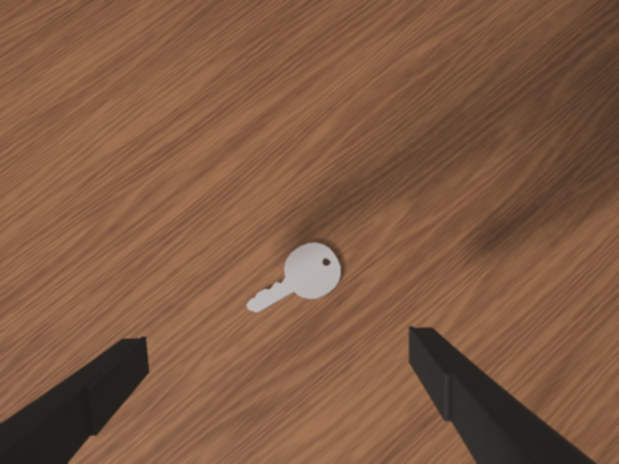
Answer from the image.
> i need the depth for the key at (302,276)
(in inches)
Roughly 6.8 in.
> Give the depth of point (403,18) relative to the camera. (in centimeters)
Somewhere near 21.3 cm.
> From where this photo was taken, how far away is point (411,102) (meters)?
Somewhere near 0.197 m.
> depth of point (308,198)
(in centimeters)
18.6 cm.
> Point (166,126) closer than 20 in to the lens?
Yes
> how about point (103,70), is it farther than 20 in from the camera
No
